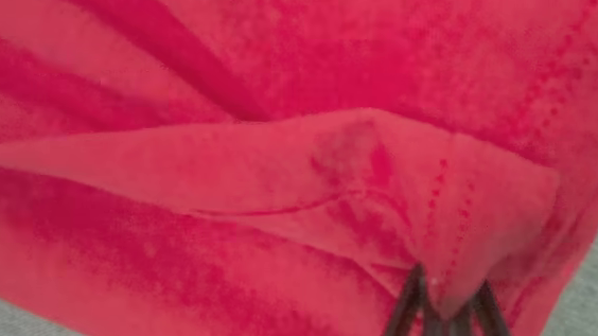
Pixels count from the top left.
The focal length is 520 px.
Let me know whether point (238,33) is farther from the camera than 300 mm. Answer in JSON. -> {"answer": false}
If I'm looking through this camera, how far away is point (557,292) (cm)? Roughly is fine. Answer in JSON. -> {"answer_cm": 10}
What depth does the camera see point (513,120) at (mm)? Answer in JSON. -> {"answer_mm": 98}
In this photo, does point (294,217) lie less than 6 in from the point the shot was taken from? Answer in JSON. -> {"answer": true}
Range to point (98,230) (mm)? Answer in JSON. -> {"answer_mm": 135}
